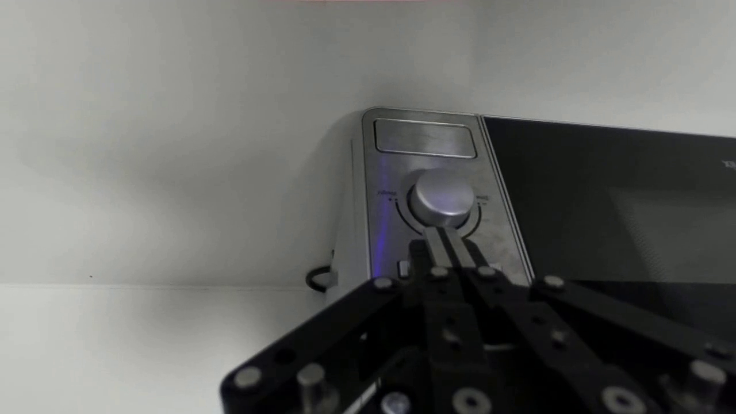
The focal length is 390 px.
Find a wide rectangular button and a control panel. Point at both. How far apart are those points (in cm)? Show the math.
Wide rectangular button: at (426, 138), depth ≈ 23.1 cm
Control panel: at (382, 241), depth ≈ 18.5 cm
Offset across the image ≈ 6.3 cm
Depth offset = 23.1 - 18.5 = 4.6 cm
Distance = √(offset across the image² + depth offset²) = √(6.3² + 4.6²) = 7.8 cm
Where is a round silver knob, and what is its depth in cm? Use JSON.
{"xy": [441, 198], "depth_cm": 19.1}
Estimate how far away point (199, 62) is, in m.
0.22
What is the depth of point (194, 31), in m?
0.21
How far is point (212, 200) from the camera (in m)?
0.33
